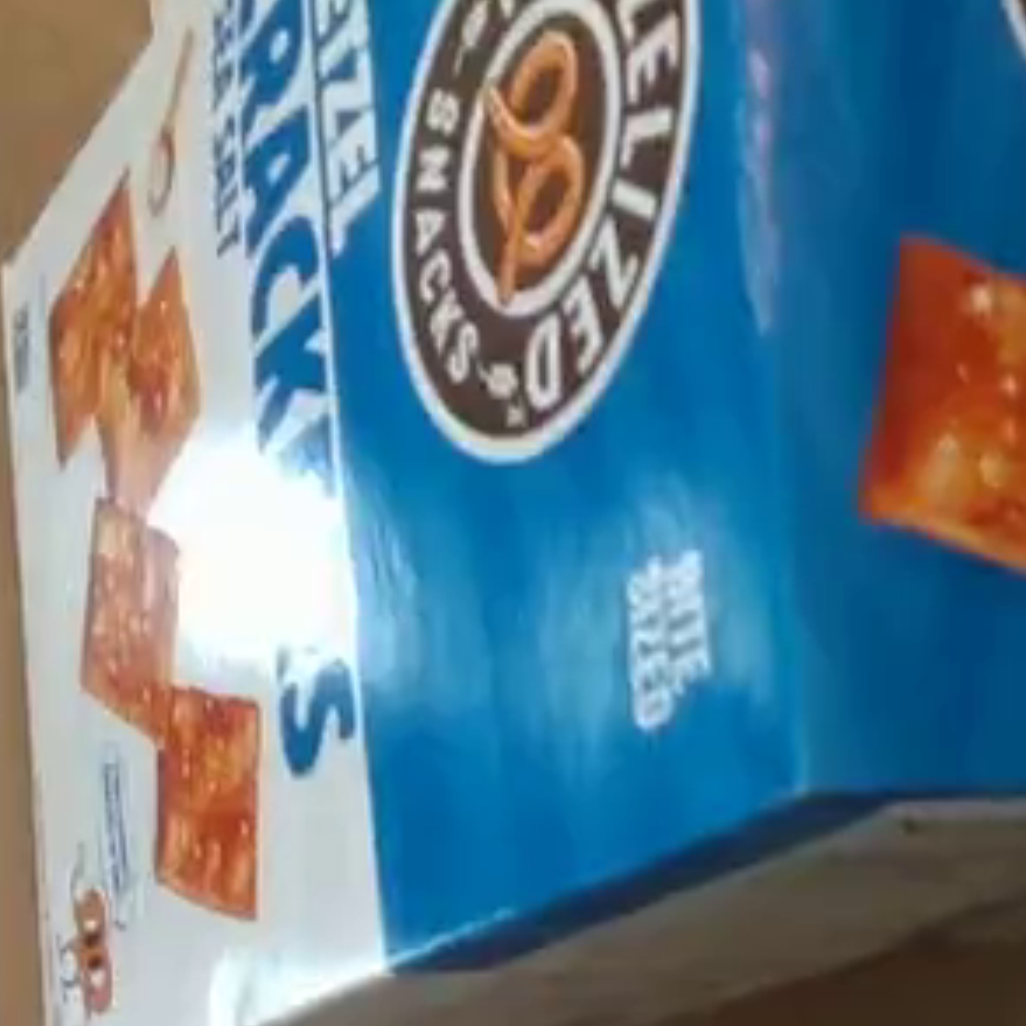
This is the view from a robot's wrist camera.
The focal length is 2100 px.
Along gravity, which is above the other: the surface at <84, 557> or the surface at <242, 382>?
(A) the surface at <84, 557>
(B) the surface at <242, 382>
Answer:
(B) the surface at <242, 382>
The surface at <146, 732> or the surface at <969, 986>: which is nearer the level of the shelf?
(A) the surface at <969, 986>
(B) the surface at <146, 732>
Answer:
(A) the surface at <969, 986>
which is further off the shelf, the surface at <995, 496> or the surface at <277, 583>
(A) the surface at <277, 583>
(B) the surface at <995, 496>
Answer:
(B) the surface at <995, 496>
